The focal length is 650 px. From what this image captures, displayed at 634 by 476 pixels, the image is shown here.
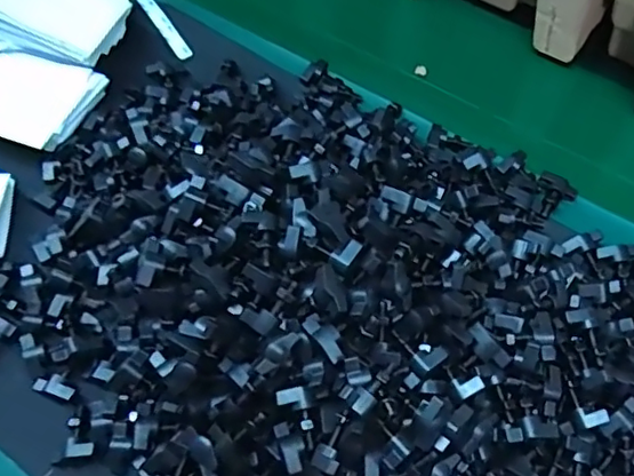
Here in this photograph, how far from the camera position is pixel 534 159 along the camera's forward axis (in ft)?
1.733

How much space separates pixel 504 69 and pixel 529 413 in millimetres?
310

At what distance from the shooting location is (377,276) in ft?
1.057

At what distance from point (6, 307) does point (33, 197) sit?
0.078m

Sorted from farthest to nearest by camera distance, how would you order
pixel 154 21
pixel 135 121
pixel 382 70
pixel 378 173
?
pixel 382 70 > pixel 154 21 > pixel 135 121 > pixel 378 173

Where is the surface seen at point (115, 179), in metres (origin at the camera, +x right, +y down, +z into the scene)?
(-0.121, -0.035, 0.420)

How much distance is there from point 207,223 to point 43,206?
13.7cm

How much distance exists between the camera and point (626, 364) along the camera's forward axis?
32.5cm

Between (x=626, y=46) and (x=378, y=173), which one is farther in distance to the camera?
(x=626, y=46)

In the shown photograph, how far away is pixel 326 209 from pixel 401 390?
0.103 metres

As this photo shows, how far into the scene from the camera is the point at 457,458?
0.308m

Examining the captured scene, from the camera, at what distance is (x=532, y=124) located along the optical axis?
1.706 feet

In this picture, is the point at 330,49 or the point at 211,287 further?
the point at 330,49

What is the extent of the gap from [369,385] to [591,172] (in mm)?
312

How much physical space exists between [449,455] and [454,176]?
0.184 meters

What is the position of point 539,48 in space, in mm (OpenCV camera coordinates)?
(167, -142, 479)

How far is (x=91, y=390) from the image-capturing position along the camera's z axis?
377 mm

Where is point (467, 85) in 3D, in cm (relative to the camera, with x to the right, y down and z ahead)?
(12.7, -12.8, 54.1)

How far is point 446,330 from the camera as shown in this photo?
32.4 cm

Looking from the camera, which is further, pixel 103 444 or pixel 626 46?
pixel 626 46

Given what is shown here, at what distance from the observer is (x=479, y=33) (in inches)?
20.89

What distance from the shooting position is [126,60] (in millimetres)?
501

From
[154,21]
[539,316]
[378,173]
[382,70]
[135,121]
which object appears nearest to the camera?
[539,316]
